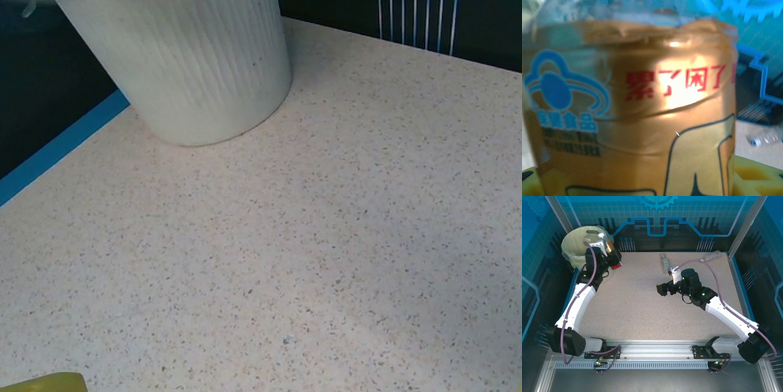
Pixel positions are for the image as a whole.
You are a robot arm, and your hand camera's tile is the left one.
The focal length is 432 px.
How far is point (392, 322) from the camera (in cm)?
36.5
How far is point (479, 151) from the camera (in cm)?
45.3
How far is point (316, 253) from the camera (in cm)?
42.4
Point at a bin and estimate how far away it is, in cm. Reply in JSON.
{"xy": [188, 53], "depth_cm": 44.9}
